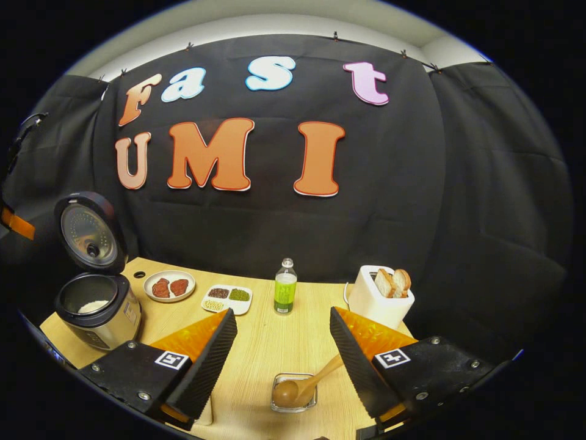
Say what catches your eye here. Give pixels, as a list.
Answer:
- rice cooker [97, 308]
- chopstick holder [290, 408]

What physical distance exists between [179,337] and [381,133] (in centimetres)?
82.5

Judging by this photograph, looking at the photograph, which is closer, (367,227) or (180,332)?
(180,332)

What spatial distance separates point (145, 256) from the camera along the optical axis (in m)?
0.770

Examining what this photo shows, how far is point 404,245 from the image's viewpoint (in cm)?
73.0

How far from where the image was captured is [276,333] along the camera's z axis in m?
0.446

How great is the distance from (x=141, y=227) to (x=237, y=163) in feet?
1.949

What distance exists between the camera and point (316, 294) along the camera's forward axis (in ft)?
2.141

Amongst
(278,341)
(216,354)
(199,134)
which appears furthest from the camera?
(199,134)

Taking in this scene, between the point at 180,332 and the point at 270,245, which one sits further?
the point at 270,245

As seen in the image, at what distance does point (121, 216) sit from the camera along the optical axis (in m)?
0.709

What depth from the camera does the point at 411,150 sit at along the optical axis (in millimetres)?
638

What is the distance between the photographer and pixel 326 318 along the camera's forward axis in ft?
1.697

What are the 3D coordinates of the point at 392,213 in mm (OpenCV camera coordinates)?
(392, -30, 700)

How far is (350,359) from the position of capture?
0.083 metres

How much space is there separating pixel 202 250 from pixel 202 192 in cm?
27.6

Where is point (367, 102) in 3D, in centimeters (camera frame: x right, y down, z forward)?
(30.5, -52.6, 60.0)

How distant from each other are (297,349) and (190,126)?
914 mm
